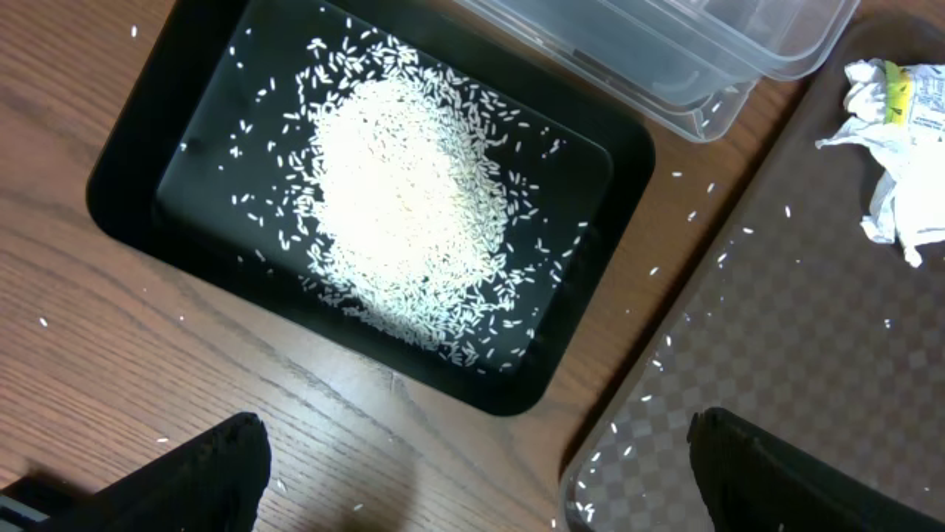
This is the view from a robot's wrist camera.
<question>Which side edge, left or right, could the black tray located at (158, 186) reach with the shorter sideways trip?
A: left
B: right</question>
<answer>A</answer>
<question>If the image were mirrored left to right before planning, on which side, left or right, would the black tray located at (158, 186) appear?
A: left
B: right</question>
<answer>B</answer>
